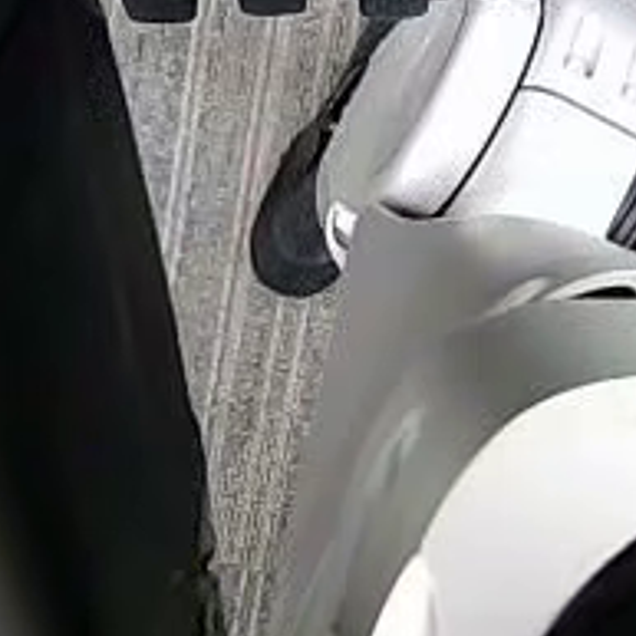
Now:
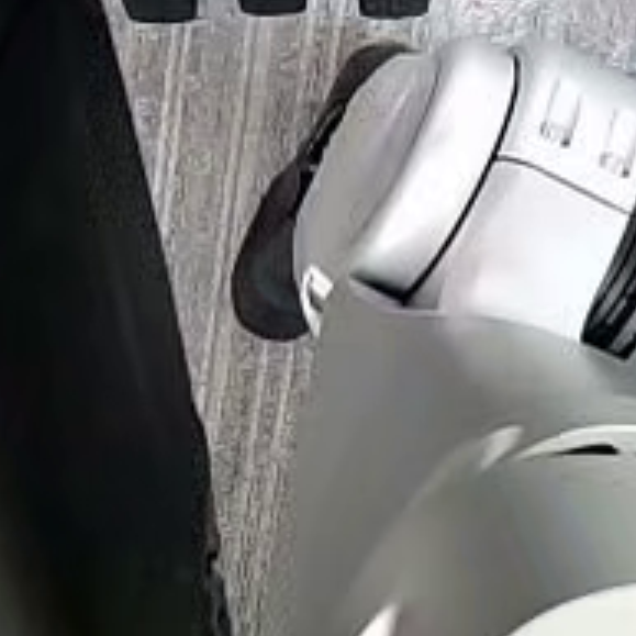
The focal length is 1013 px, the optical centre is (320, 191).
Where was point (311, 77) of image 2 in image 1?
[334, 37]
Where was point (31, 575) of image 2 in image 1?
on the gripper
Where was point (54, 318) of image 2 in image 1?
on the gripper
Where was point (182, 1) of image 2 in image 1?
on the gripper
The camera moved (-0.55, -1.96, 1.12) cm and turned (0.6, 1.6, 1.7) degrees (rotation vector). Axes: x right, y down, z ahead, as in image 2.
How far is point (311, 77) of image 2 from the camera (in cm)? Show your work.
Match in image 1: (334, 37)
Lens distortion: small
With the camera's turn undone = (334, 37) rotated by (-0.6, -1.6, -1.7) degrees = (301, 48)
Parallax in y = 48 - 77 = -29 px
Pixels from centre = 48 - 191 = -143 px
Depth = (focal length * move down - pixels from centre * move ahead) / parallax = (1013 * (-1.96) - (-143) * 1.12) / (-29) = (-1985.48 - (-160.16)) / (-29) = -1825.32 / (-29) = 62.9 cm
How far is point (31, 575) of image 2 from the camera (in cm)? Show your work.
Match in image 1: it moves with the camera, so can't triangulate
Depth by eye ≈ 6.2 cm
